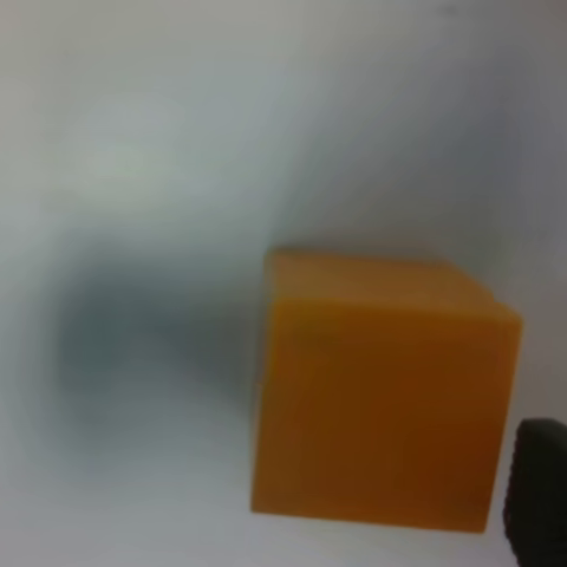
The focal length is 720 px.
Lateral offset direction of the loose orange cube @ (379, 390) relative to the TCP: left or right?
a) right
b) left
a)
